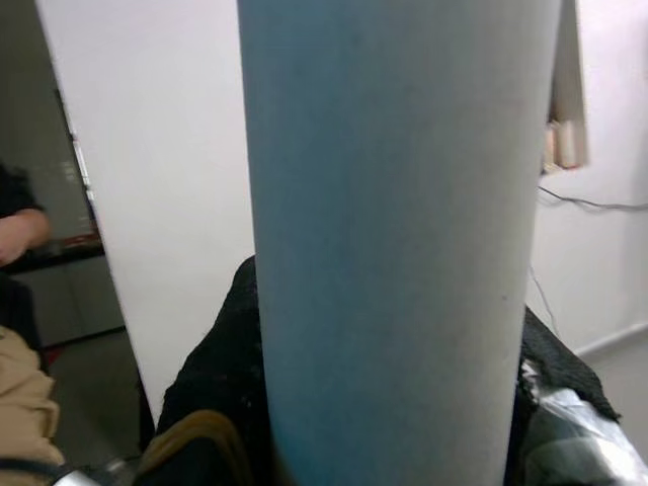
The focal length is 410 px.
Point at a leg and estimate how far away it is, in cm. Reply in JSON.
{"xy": [394, 243], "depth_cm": 5.1}
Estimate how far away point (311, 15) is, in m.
0.05
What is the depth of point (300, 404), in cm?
5.6
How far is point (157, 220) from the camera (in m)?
0.82
